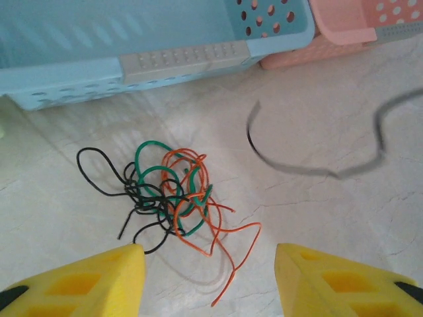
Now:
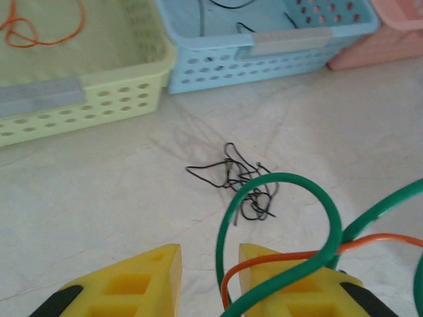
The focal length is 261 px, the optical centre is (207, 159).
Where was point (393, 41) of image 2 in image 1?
[333, 47]
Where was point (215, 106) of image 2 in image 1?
[101, 124]
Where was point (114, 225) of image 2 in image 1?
out of view
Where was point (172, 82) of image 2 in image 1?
[19, 103]
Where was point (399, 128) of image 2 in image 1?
[328, 141]
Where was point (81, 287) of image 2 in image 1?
on the gripper
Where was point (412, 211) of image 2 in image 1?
[322, 234]
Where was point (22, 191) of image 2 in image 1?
out of view
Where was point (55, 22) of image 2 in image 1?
out of view
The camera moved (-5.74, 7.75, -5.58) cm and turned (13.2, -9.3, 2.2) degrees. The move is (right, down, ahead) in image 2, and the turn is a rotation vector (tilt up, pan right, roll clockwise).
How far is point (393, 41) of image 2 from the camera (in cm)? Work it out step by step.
Match in image 1: (333, 47)
Lens distortion: small
Corrected for the turn = (333, 47) rotated by (-13.2, 9.3, -2.2) degrees = (375, 101)
Shift in y = 101 - 41 = 60 px
Pixels from centre = 101 - 159 = -58 px
Depth = (focal length * move down - pixels from centre * move ahead) / shift = (261 * 7.75 - (-58) * (-5.58)) / 60 = (2022.75 - 323.64) / 60 = 1699.11 / 60 = 28.3 cm
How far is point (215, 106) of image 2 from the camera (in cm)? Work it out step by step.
Match in image 1: (101, 124)
Lens distortion: small
Corrected for the turn = (101, 124) rotated by (-13.2, 9.3, -2.2) degrees = (148, 188)
Shift in y = 188 - 106 = 82 px
Pixels from centre = 188 - 159 = 29 px
Depth = (focal length * move down - pixels from centre * move ahead) / shift = (261 * 7.75 - 29 * (-5.58)) / 82 = (2022.75 - (-161.82)) / 82 = 2184.57 / 82 = 26.6 cm
